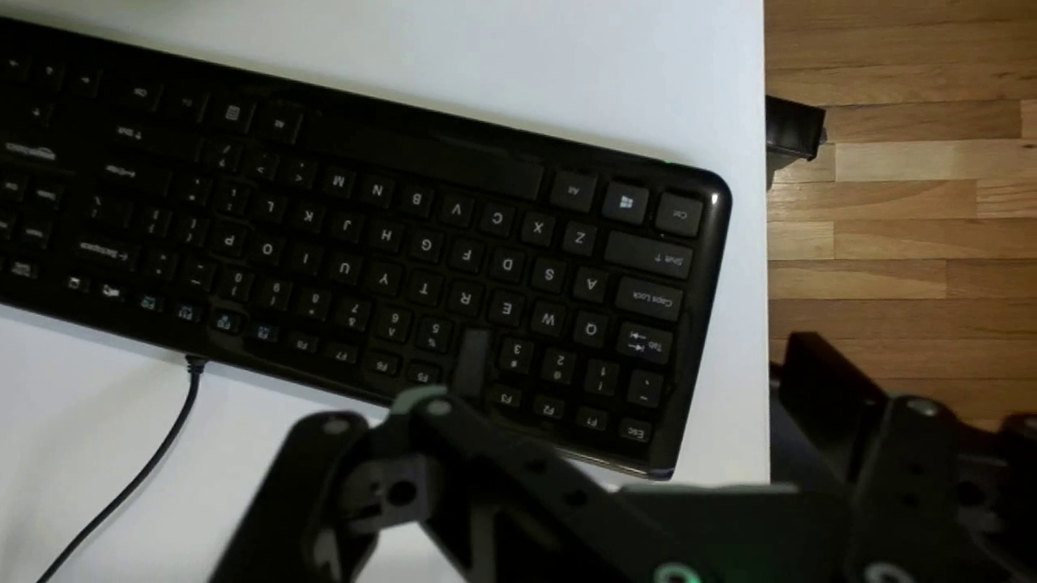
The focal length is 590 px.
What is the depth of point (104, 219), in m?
0.28
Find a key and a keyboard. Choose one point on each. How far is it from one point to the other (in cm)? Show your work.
Key: at (642, 253), depth ≈ 25.9 cm
Keyboard: at (279, 225), depth ≈ 27.5 cm
Gap across the image ≈ 16.6 cm
Depth gap = 27.5 - 25.9 = 1.6 cm
Distance = √(gap across the image² + depth gap²) = √(16.6² + 1.6²) = 16.7 cm
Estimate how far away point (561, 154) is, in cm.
27.0
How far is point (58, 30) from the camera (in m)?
0.29
